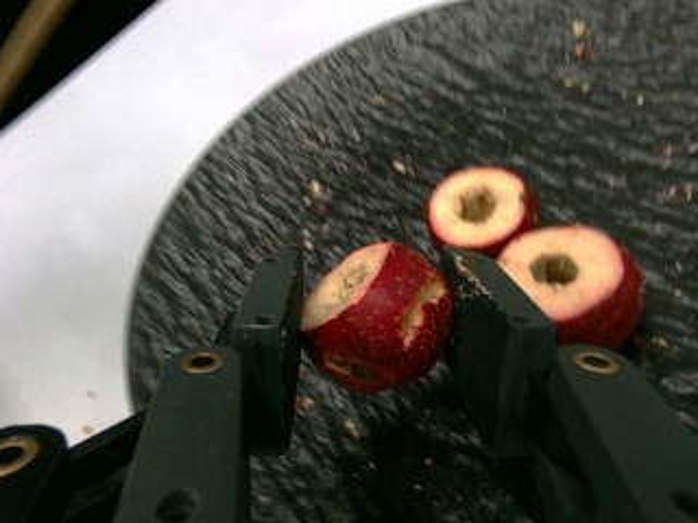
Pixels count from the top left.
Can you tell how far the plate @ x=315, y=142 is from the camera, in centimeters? 19.3 centimeters
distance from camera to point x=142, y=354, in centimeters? 15.0 centimeters
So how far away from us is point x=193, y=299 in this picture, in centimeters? 16.3 centimeters
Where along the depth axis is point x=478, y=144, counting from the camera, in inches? 6.3 inches
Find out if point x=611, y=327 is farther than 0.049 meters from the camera yes
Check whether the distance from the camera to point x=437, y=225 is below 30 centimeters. yes
